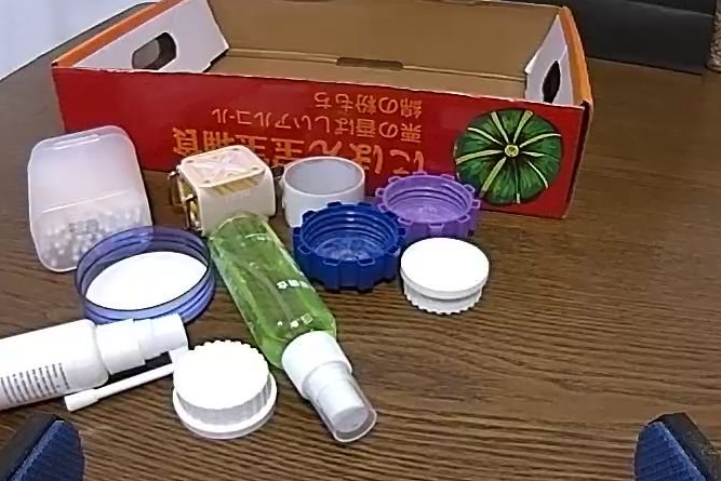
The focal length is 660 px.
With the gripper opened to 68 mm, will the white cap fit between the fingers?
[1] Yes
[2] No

[1] Yes

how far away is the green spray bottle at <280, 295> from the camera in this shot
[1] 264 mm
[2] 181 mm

[1] 264 mm

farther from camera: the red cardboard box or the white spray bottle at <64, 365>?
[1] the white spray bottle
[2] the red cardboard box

[2] the red cardboard box

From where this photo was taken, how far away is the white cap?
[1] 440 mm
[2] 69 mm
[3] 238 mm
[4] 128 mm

[3] 238 mm

